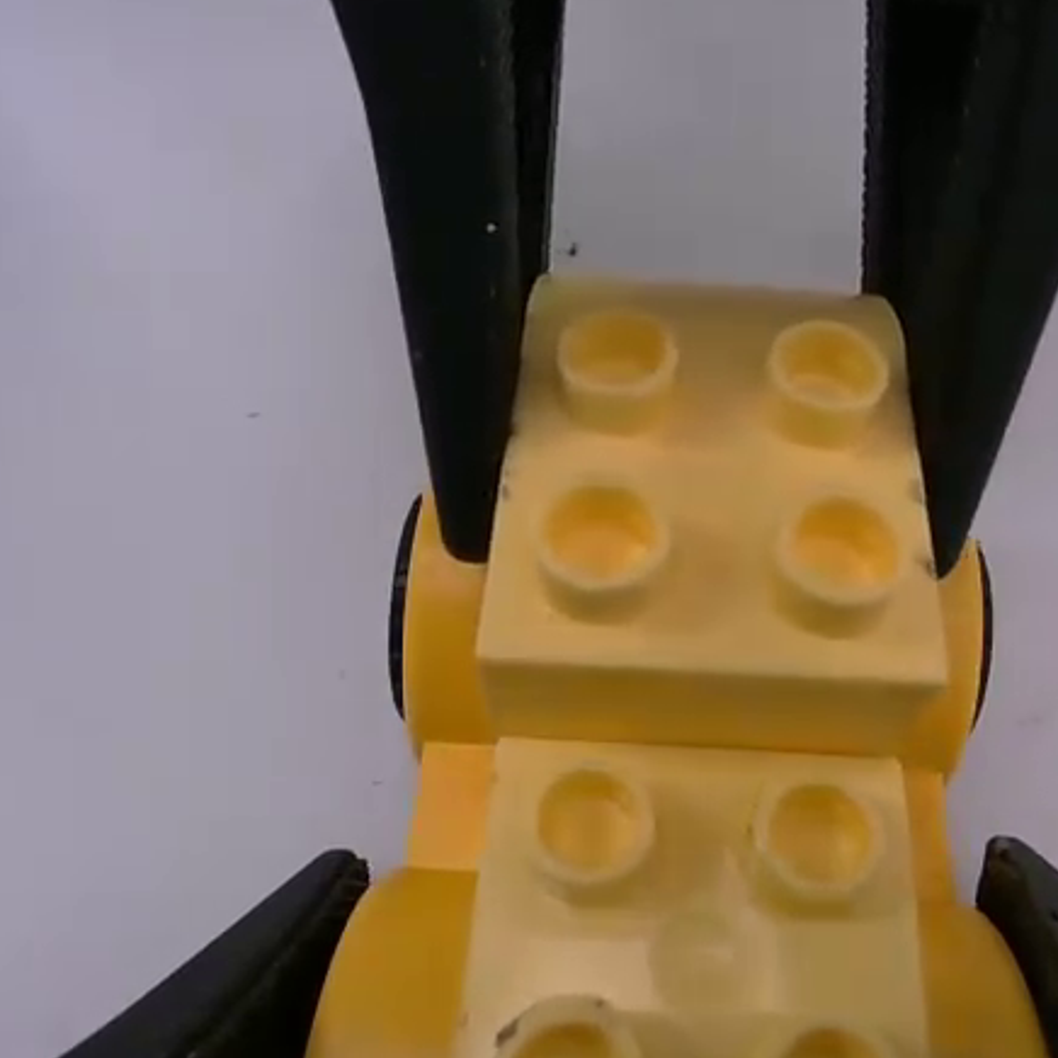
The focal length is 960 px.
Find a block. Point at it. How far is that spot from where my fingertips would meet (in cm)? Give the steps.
Where the fingertips would meet: at (665, 903), depth ≈ 9.5 cm
Block: at (695, 954), depth ≈ 6.4 cm
Ahead = object depth − fingertip depth = 6.4 − 9.5 = -3.1 cm
Right of the fingertips ≈ 0.2 cm
Down from the fingertips ≈ -0.8 cm
Straight-line distance = √(ahead² + right² + down²) = √((-3.1)² + 0.2² + (-0.8)²) = 3.2 cm
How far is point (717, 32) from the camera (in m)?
0.20
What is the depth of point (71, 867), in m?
0.10
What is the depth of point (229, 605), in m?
0.12
